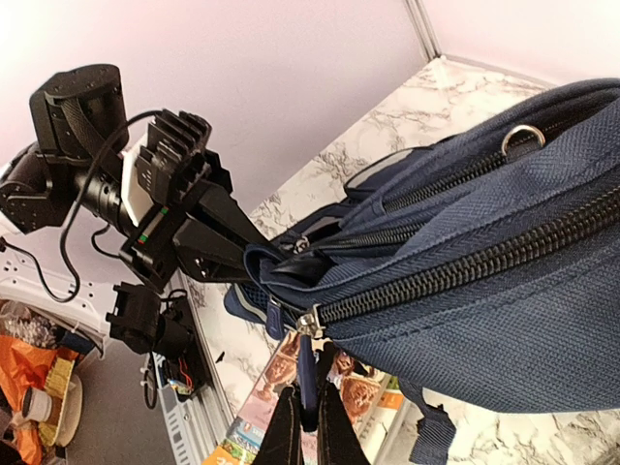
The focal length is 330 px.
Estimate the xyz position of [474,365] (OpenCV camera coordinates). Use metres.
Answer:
(0.055, 0.043, 0.092)

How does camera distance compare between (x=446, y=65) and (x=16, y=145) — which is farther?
(x=446, y=65)

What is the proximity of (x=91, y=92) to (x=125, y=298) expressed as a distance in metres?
0.33

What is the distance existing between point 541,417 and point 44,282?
590 millimetres

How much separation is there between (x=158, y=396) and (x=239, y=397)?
0.18 meters

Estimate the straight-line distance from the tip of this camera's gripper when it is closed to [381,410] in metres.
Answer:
0.20

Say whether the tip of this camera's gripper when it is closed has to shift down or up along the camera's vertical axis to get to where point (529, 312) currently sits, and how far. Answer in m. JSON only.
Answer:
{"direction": "up", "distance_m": 0.027}

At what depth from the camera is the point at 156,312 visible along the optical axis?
44.4 cm

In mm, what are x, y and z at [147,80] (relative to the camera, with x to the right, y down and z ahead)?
(-257, -249, 478)

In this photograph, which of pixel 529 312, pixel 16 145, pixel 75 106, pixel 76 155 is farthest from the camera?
pixel 16 145

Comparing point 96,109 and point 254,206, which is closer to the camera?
point 96,109

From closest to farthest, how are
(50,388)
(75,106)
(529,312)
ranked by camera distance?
(529,312)
(75,106)
(50,388)

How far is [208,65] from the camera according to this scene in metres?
0.51

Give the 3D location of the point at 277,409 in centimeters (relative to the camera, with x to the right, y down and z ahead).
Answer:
(-0.6, 4.6, 7.8)

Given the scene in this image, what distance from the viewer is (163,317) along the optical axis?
47.4 centimetres

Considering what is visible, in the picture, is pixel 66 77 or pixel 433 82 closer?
pixel 66 77

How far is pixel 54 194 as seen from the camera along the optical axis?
0.711 feet

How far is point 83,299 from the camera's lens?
37.8 centimetres

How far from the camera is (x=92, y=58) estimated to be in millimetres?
414

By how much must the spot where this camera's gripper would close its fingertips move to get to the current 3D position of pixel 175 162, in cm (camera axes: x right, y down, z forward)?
(-5.8, -8.3, 4.8)

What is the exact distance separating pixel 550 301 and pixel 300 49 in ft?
1.99

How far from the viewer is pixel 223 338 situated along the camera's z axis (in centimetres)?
48.2

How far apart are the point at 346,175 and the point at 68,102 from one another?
17.60 inches

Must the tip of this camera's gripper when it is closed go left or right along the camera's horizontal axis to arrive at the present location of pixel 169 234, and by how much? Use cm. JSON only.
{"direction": "left", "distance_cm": 8.4}

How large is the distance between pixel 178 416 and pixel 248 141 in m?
0.49

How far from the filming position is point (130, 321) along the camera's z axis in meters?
0.40

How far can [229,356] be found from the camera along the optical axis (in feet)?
1.50
